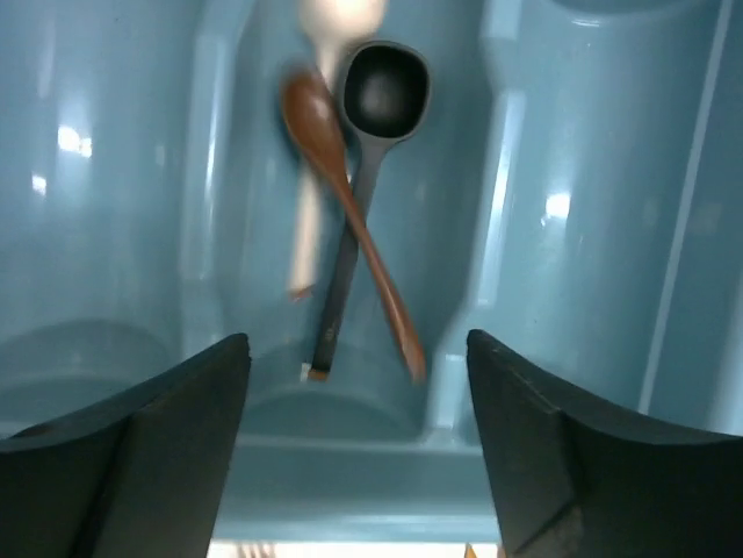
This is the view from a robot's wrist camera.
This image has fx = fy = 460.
fingertips past the brown spoon at x=308, y=107 after moving the gripper 9.5 centimetres forward?
[A] Yes
[B] No

B

Is the gripper horizontally offset to the right of the brown spoon at x=308, y=107?
[A] No
[B] Yes

B

Assuming the white spoon at x=333, y=23 stays put, should the brown spoon at x=308, y=107 be carried down or up in the picture to reach it?
[A] down
[B] up

B

where is the white spoon at x=333, y=23 relative to the black spoon at x=386, y=80 in camera left/right, up/down, forward/back terms?
[A] left 3 centimetres, down 3 centimetres, back 0 centimetres
[B] right 3 centimetres, up 3 centimetres, back 0 centimetres
[C] left 3 centimetres, up 3 centimetres, back 0 centimetres
[D] right 3 centimetres, down 3 centimetres, back 0 centimetres

C

